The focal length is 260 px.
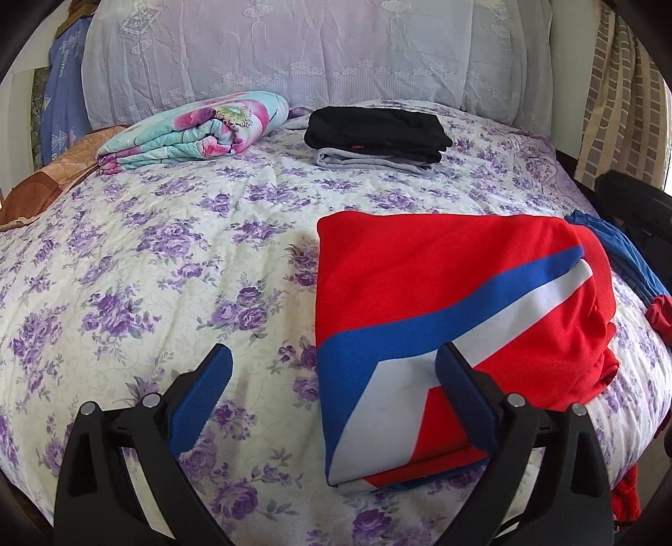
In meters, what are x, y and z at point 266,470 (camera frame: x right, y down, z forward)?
(-0.029, 0.084, 0.086)

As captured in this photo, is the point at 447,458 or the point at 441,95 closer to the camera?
the point at 447,458

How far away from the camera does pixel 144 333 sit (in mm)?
126

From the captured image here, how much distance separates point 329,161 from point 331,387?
1.350ft

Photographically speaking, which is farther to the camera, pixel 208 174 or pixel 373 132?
pixel 373 132

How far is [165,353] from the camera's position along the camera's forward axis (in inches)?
4.91

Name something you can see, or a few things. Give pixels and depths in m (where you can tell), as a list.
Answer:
- red pants [441, 286]: 0.135 m
- blue garment [618, 252]
- lace-covered headboard [273, 55]
- rolled floral quilt [193, 130]: 0.401 m
- flowered bedsheet [168, 273]: 0.169 m

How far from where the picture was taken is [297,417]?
109mm

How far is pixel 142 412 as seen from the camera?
2.18 inches

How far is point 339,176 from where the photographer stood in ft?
1.265

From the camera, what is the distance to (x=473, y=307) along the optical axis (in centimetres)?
12.2

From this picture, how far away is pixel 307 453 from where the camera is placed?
0.096 metres

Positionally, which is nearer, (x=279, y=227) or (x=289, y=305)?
(x=289, y=305)

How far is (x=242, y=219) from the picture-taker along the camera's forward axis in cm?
25.7

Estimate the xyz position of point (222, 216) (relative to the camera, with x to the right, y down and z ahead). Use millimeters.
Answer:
(-120, -64, 256)

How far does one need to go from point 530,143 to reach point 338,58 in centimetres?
69.7

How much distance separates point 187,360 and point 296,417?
7.2 centimetres

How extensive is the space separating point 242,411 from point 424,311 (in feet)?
0.343
